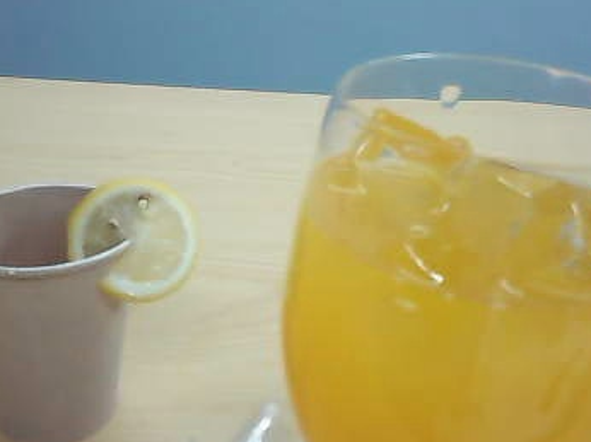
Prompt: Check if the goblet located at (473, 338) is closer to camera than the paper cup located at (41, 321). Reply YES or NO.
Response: YES.

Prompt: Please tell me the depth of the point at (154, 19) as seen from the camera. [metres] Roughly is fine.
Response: 0.74 meters or so.

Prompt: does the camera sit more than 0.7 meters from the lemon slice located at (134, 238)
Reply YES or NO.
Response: NO.

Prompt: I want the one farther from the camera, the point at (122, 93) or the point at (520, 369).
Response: It would be the point at (122, 93).

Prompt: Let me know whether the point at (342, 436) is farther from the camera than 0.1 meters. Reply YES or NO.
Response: YES.

